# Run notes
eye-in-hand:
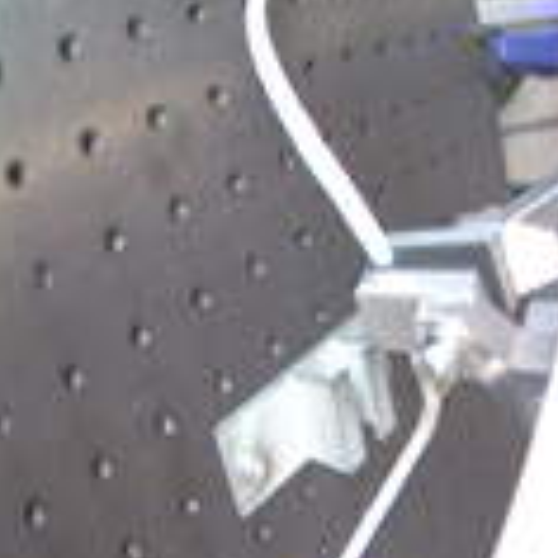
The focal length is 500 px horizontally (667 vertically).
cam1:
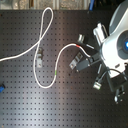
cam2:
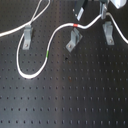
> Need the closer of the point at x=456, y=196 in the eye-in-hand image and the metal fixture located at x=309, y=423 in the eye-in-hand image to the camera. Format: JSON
{"result": "metal fixture located at x=309, y=423 in the eye-in-hand image"}
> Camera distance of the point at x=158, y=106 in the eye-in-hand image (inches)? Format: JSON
{"result_in": 6.4}
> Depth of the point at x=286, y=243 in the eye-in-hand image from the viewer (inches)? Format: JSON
{"result_in": 7.7}
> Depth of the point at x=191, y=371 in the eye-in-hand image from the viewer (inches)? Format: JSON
{"result_in": 6.7}
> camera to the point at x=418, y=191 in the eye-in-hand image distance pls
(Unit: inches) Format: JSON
{"result_in": 9.8}
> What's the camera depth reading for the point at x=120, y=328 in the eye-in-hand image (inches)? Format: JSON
{"result_in": 6.1}
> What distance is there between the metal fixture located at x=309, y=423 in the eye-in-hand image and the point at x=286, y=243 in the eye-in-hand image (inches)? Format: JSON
{"result_in": 2.1}
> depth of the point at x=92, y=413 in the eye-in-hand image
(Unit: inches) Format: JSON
{"result_in": 5.8}
